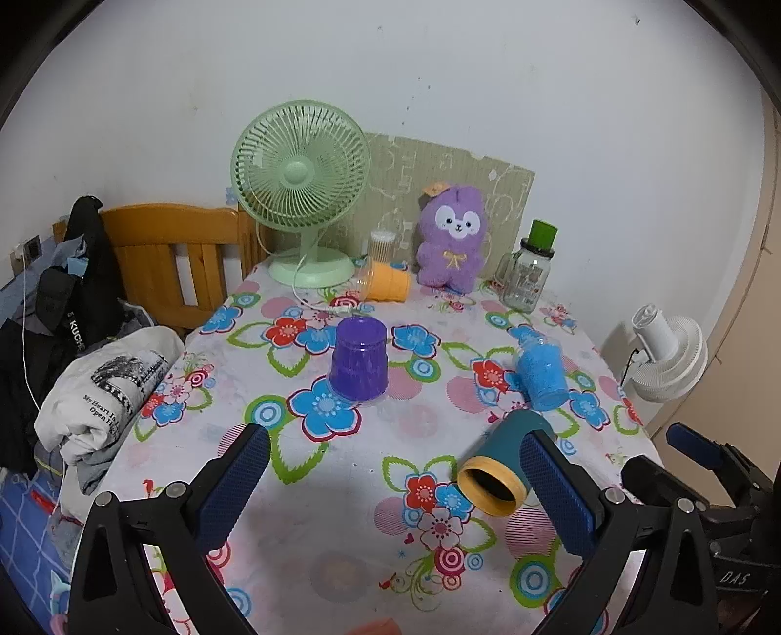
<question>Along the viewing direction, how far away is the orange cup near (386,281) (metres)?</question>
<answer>Somewhere near 0.489 m.</answer>
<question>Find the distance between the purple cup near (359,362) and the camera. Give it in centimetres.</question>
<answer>Roughly 30.4 cm.</answer>
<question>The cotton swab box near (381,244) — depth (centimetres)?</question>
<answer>60.8 cm from the camera.</answer>
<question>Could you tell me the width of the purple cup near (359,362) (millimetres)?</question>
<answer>Approximately 59 mm.</answer>
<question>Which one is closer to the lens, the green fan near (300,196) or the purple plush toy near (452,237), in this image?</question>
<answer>Pretty sure it's the green fan.</answer>
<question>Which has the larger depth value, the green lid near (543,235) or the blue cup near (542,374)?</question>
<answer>The green lid is further away.</answer>
